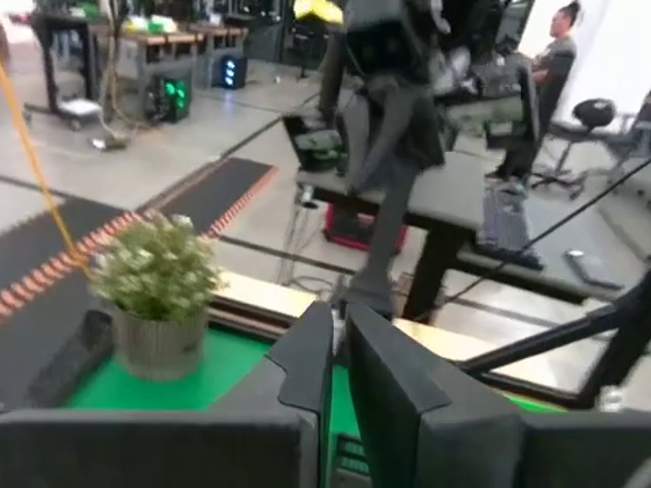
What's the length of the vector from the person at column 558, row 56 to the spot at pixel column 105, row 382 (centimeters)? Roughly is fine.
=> 323 cm.
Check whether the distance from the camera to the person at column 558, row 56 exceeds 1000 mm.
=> Yes.
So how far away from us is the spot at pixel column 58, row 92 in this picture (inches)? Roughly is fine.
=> 152 in.
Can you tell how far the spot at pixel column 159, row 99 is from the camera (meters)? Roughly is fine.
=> 4.35 m.
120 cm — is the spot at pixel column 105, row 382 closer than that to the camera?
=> Yes.
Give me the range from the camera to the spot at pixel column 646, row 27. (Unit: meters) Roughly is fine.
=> 3.91 m.
